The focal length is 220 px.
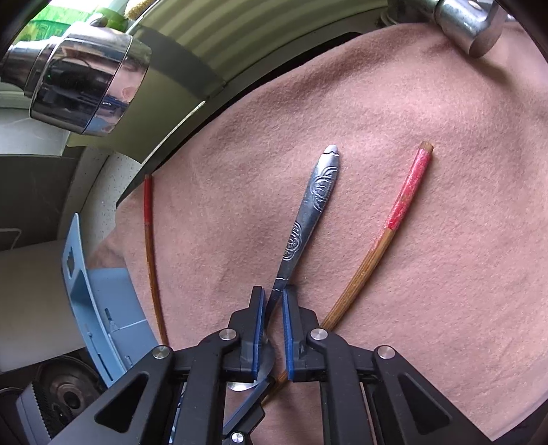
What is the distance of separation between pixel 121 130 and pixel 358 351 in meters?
0.254

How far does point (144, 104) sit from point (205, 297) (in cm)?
17.9

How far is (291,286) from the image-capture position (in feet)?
0.381

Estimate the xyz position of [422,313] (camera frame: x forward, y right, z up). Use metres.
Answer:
(0.088, 0.079, -0.047)

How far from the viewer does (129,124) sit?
16.4 cm

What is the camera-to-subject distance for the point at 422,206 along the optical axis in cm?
8.9

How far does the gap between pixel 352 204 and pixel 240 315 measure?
0.077m

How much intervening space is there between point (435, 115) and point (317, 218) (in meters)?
0.089

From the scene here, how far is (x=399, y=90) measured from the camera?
0.090 meters

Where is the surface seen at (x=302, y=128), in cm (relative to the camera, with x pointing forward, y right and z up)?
(11.5, 1.6, 5.4)

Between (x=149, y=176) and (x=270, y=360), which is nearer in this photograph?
(x=270, y=360)

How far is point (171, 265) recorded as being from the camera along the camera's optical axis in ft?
0.535

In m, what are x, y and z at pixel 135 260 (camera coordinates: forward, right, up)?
(0.192, -0.145, -0.038)

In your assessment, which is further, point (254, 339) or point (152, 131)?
point (152, 131)

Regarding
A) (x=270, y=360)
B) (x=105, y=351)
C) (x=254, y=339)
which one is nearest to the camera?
(x=254, y=339)

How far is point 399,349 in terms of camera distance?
92 mm

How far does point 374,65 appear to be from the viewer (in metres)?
0.095

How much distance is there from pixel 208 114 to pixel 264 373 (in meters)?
0.215

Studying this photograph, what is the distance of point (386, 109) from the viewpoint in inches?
3.69

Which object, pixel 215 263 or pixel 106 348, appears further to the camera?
pixel 106 348

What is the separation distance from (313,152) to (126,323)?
0.237 meters

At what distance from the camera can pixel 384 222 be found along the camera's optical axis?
0.320 feet

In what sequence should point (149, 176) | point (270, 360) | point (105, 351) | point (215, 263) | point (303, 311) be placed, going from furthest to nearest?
point (105, 351)
point (149, 176)
point (215, 263)
point (270, 360)
point (303, 311)
